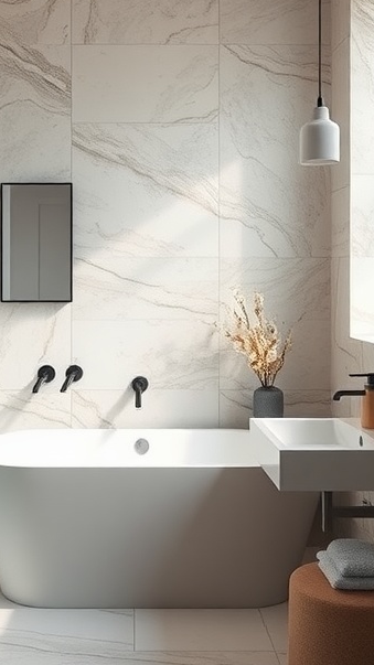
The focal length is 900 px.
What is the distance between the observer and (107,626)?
3386 mm

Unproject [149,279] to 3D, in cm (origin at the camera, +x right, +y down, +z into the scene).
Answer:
(-18, -25, 426)

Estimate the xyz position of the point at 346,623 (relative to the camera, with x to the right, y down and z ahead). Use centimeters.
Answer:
(45, 82, 256)

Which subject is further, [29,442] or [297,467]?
[29,442]

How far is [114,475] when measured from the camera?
341 centimetres

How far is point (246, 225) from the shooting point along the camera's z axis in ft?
14.0

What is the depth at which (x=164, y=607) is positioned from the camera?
3580 millimetres

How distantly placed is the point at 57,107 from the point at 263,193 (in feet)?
3.45

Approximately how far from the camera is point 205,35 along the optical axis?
13.8 feet

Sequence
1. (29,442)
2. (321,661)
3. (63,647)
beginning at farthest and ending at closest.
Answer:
(29,442)
(63,647)
(321,661)

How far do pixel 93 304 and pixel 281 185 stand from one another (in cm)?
106

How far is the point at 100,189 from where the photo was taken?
13.8ft

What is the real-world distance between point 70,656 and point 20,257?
1.86 m

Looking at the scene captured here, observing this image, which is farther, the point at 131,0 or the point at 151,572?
the point at 131,0

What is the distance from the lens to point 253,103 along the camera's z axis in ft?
13.9

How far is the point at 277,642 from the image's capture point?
3.29 meters

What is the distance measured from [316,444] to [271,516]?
0.33 m

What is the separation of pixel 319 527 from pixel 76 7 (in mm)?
2721

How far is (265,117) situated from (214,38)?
443 mm

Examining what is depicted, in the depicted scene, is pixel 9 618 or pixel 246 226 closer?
pixel 9 618

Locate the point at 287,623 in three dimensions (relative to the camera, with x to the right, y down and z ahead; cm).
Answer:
(38, 112, 348)

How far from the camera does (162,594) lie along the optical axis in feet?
11.7

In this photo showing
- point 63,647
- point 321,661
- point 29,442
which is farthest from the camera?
point 29,442
